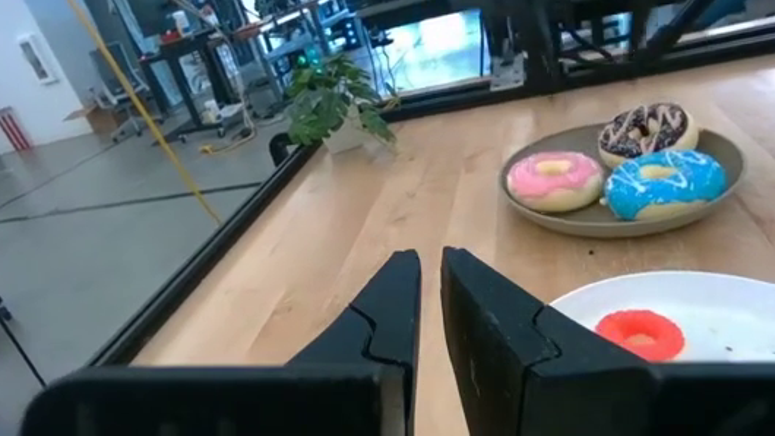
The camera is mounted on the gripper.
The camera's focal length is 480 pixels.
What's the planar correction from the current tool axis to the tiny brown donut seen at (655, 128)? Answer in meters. Right: 0.249 meters and down: 0.052 meters
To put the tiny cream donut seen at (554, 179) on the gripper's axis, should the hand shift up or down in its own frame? Down
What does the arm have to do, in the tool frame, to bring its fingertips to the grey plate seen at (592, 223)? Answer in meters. Right: 0.165 meters, down: 0.114 meters and forward: 0.259 meters
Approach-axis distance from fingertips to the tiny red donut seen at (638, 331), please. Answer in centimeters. 12.5 centimeters
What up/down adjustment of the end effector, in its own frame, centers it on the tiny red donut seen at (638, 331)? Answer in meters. Down: 0.118 meters
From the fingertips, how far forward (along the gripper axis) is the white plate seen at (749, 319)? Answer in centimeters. 12.6 centimeters
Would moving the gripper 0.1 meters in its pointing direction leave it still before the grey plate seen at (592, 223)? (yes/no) Yes
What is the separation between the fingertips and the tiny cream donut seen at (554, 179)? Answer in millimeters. 339 millimeters
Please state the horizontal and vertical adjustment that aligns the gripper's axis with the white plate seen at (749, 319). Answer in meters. Right: 0.198 meters and down: 0.111 meters
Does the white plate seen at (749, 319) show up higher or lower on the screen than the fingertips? Lower
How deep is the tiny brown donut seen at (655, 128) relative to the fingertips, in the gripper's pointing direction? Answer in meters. 0.339 meters
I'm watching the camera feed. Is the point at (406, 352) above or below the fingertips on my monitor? Below
